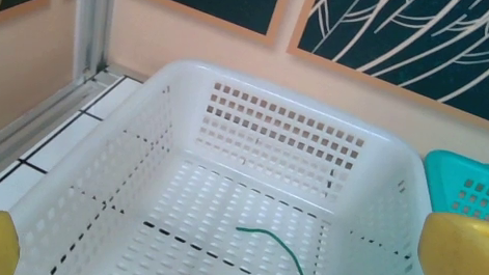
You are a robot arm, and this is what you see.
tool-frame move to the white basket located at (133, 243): Left 7.1 cm, down 20.9 cm and forward 18.5 cm.
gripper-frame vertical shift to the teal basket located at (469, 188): Down 19.6 cm.
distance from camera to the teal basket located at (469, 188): 39.6 cm.
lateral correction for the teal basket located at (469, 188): Right 24.7 cm.
